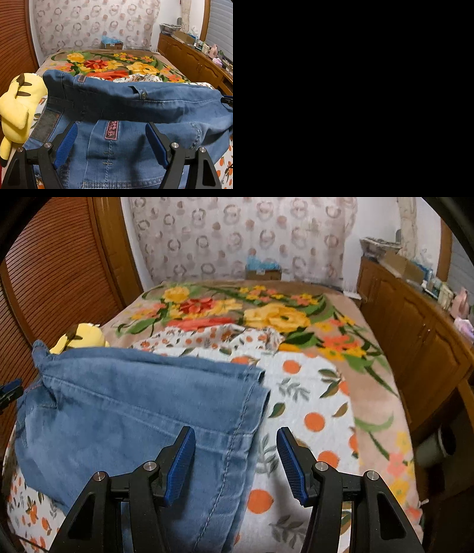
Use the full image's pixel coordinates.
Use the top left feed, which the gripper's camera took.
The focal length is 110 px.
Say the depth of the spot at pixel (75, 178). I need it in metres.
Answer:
Somewhere near 0.092 m.
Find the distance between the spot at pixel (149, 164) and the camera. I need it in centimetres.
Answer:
11.4 cm from the camera.
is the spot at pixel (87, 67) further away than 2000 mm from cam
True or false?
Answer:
False.
